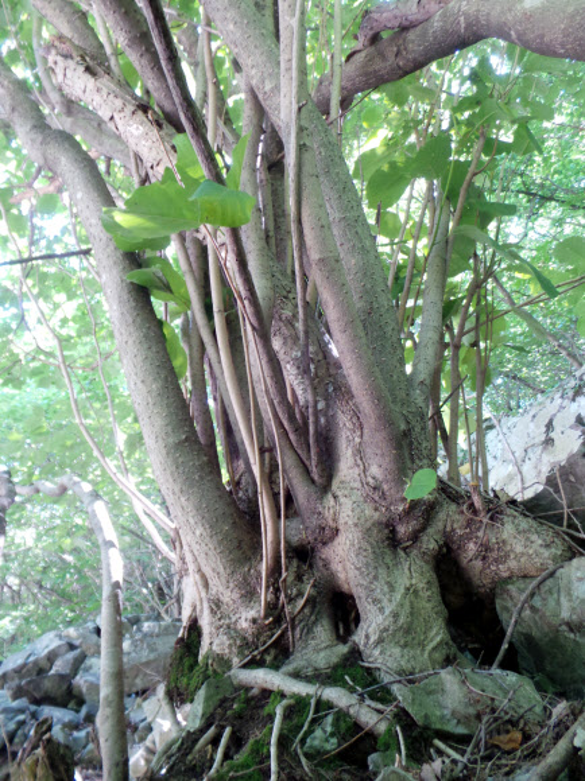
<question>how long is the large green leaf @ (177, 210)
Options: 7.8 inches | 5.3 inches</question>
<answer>7.8 inches</answer>
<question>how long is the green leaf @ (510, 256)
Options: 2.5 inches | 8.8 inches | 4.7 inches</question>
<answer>8.8 inches</answer>
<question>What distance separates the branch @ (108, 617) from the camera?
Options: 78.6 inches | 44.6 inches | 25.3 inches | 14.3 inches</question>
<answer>44.6 inches</answer>
